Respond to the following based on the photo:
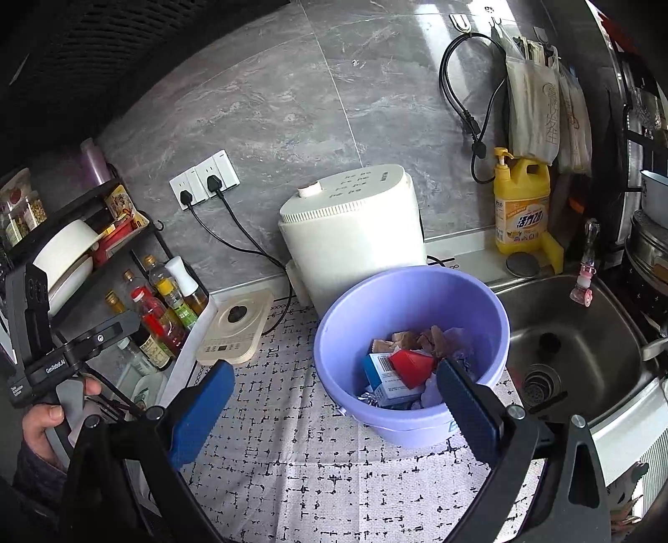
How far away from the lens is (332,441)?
1.056ft

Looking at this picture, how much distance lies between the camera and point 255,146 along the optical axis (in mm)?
459

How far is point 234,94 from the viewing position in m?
0.386

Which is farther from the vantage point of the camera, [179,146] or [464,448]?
[179,146]

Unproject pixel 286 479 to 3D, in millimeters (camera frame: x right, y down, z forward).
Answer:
(-67, 272, 283)

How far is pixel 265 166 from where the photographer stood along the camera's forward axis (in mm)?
486

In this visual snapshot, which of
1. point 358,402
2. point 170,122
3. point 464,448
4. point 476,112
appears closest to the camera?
point 358,402

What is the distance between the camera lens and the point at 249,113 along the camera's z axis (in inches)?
16.30

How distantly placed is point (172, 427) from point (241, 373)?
0.461 metres

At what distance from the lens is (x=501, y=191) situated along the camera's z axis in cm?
41.0

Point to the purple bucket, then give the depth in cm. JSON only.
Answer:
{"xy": [355, 330], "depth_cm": 32.0}

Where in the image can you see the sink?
(585, 351)

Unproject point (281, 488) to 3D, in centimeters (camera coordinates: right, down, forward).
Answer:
(-7.3, 28.4, 27.2)

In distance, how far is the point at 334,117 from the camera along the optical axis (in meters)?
0.419

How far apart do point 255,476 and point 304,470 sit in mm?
82

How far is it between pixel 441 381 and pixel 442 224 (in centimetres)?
51.0

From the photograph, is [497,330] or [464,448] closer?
[497,330]

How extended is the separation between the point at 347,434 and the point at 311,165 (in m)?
0.489

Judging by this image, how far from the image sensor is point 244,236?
1.929ft

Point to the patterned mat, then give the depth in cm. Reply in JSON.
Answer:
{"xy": [317, 468], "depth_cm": 29.2}
